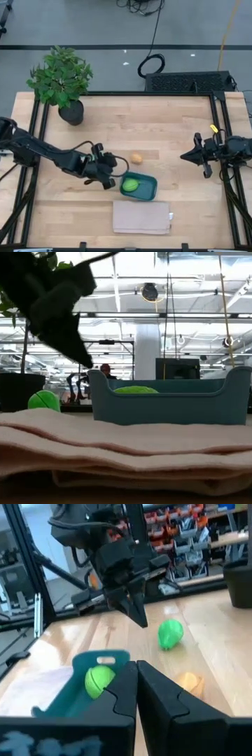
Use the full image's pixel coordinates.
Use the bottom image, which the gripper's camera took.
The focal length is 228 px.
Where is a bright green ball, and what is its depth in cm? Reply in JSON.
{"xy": [170, 633], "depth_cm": 43.6}
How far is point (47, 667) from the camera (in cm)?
49.1
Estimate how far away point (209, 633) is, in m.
0.467
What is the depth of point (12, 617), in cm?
84.8
